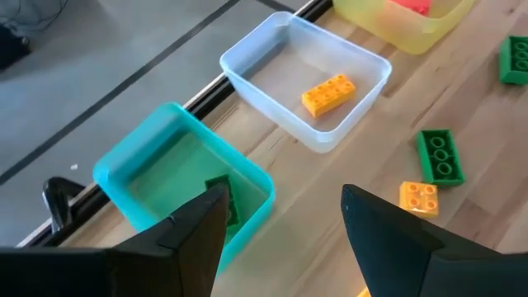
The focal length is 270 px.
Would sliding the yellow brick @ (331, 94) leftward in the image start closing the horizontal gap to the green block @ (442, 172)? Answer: no
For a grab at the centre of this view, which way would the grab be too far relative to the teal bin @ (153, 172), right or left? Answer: right
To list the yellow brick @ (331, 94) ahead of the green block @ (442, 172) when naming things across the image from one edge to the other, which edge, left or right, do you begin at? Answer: left
